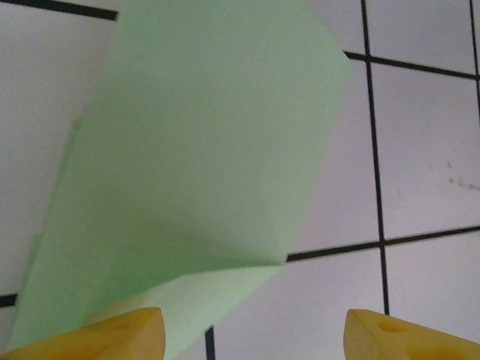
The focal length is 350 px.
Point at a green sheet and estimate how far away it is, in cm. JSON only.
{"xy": [191, 164], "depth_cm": 14.2}
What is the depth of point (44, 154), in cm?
11.9
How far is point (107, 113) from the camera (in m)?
0.13
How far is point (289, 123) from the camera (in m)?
0.16
